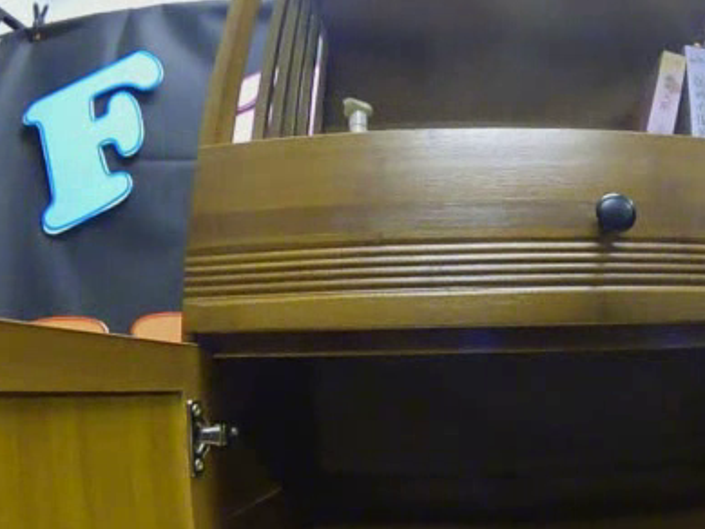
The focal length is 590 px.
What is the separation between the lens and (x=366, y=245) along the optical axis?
35.2 cm

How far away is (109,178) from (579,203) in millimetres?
751

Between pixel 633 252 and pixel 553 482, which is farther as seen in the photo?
pixel 553 482

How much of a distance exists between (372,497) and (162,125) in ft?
2.342

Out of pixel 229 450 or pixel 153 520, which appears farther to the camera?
pixel 229 450

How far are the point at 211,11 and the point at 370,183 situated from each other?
0.849 meters

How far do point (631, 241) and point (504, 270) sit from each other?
0.085 m

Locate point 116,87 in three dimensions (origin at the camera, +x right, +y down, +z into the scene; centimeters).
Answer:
(-41.8, -35.8, 91.7)

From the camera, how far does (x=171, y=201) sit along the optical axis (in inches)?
33.56

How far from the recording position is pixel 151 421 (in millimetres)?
311

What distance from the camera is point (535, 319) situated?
1.056 ft

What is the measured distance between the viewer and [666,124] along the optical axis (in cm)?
56.5

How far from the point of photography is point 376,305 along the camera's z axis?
33.5cm

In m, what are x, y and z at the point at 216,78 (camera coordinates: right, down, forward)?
(-0.115, -0.175, 0.449)

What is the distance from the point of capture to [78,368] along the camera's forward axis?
0.832ft

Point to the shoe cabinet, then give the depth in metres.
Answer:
(548, 240), 0.337 metres

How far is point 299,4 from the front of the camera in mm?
682
